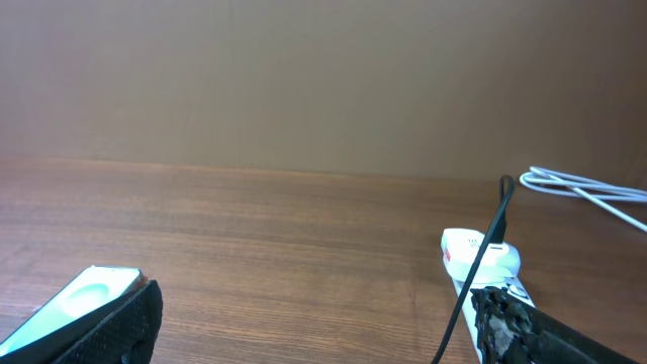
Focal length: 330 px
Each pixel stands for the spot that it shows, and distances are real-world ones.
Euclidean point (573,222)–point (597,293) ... 16 centimeters.
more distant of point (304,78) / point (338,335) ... Point (304,78).
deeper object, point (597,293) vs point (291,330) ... Point (597,293).
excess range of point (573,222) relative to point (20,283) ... 13 centimeters.
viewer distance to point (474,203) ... 54 centimeters.
